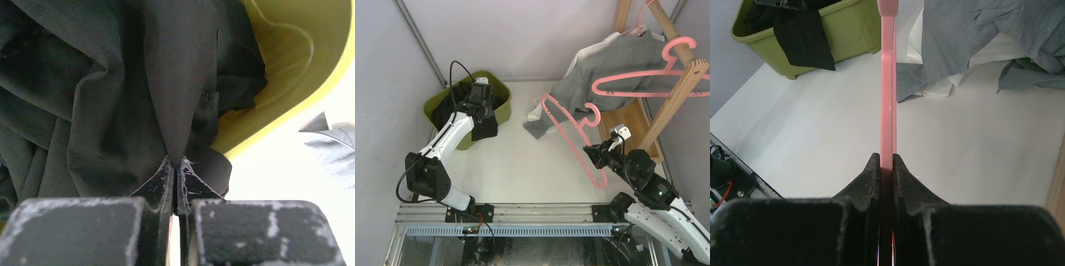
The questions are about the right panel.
Straight-line distance, pixel 807,170 to pixel 717,78? [millimetres]
503 mm
Pixel 717,78 and pixel 967,170: which one is nearer to the camera?
pixel 967,170
What's the distance from my viewpoint to pixel 987,22? [millimetres]
267 mm
I'm wondering how far pixel 778,152 is from pixel 914,81. [millimetres]
364 mm
Tell me the distance from the camera to pixel 914,81. [millimetres]
462 mm
Find out if pixel 807,170 is farther than 1000 mm from the camera
Reply YES or NO.
NO
Report the point-to-point distance between pixel 987,22 and pixel 967,170. [millimetres]
237 mm
